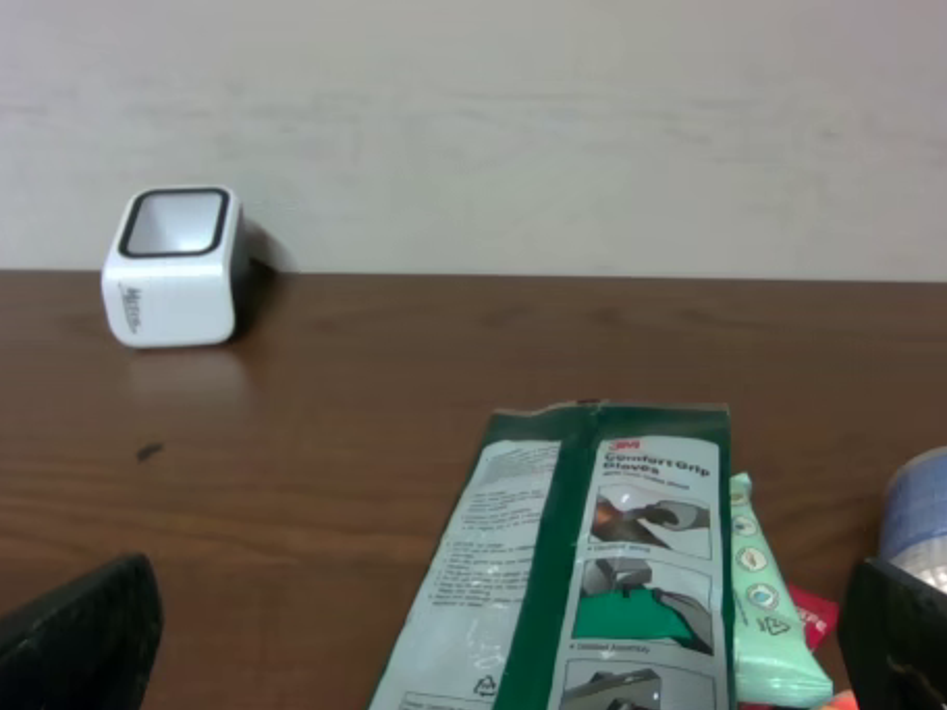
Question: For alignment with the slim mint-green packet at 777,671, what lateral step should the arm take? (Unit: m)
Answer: Something like 0.105 meters to the right.

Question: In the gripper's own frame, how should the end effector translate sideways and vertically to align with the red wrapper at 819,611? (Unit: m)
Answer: Shift 0.140 meters to the right and 0.144 meters down.

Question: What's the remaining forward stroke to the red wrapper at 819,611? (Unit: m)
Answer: About 0.149 meters.

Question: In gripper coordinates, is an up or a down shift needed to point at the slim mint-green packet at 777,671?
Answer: It's down in the gripper's frame.

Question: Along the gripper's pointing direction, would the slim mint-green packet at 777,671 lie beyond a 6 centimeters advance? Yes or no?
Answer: yes

